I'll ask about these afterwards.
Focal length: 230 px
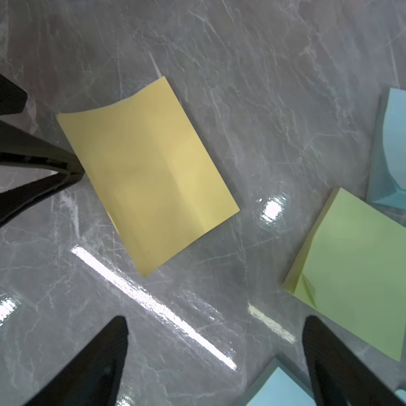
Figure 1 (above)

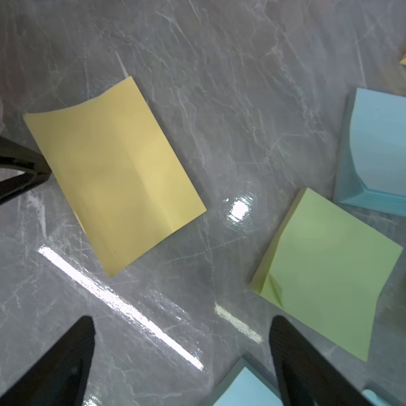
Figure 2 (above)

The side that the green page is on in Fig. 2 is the right.
